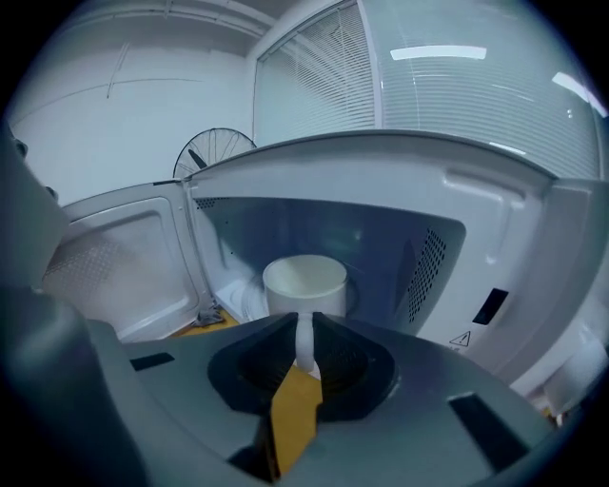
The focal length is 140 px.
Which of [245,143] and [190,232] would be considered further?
[245,143]

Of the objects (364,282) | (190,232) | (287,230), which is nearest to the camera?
(190,232)

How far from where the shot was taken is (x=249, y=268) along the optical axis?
1.027 ft

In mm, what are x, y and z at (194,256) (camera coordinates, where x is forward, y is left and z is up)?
(202, 182, -23)

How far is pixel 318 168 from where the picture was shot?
70mm

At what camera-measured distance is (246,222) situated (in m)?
0.29

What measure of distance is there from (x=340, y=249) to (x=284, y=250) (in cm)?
16.2

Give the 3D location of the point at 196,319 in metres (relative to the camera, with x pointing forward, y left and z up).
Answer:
(0.213, 0.204, -0.144)

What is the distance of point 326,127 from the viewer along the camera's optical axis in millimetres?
657

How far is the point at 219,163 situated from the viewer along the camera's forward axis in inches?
4.40

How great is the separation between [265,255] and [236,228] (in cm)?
11.5

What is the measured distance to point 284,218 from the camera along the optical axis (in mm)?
398

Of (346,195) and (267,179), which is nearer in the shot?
(346,195)

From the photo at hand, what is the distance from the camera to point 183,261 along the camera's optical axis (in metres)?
0.19

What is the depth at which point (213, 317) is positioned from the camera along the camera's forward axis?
22.2cm

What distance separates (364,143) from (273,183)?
0.196 feet

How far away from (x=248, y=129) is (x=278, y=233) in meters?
1.32
